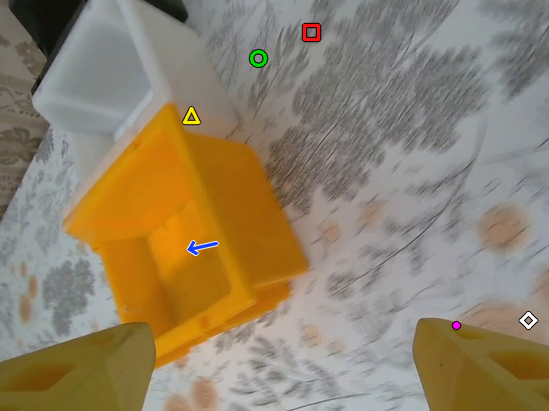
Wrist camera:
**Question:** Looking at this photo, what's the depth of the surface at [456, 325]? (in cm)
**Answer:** 8.4 cm

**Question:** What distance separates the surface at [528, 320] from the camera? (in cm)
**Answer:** 15.9 cm

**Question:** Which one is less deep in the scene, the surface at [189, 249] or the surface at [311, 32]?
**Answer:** the surface at [311, 32]

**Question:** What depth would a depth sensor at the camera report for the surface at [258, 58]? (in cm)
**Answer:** 25.6 cm

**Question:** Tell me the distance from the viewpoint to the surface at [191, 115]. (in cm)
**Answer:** 22.0 cm

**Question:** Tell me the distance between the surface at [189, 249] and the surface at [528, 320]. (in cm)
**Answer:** 23.0 cm

